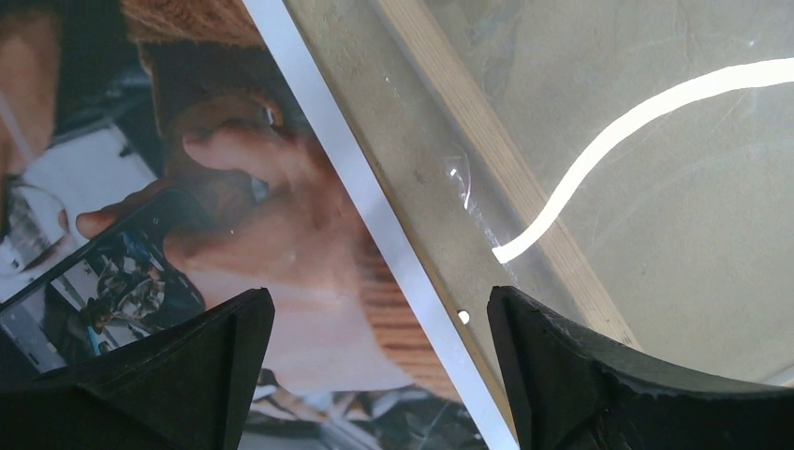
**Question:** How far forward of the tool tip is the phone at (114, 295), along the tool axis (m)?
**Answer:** 0.039

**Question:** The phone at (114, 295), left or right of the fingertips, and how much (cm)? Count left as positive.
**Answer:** +15.1

